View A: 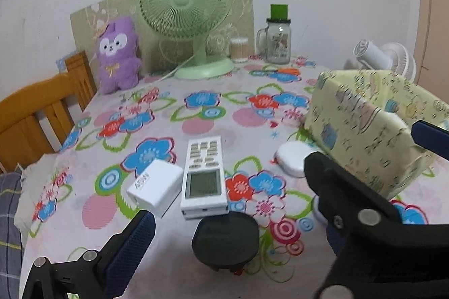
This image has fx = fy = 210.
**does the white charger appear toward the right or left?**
left

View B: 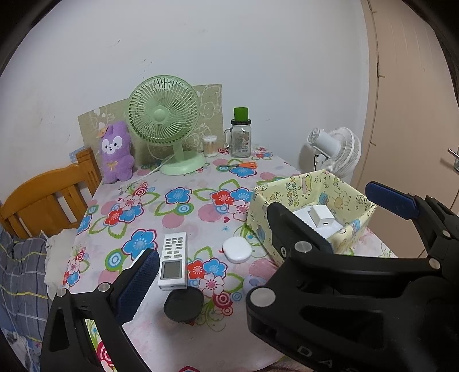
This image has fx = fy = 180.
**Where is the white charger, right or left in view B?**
right

